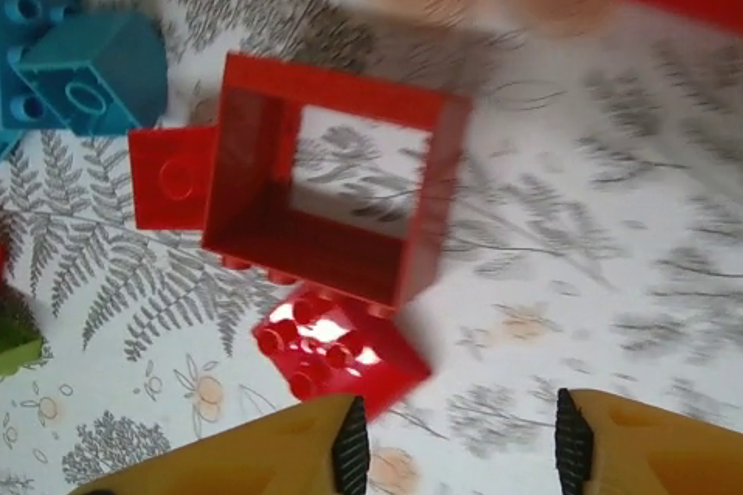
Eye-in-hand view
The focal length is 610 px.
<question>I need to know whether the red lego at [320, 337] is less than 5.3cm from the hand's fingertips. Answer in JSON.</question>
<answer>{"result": false}</answer>
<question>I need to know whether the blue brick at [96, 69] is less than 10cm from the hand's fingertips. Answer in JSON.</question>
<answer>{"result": false}</answer>
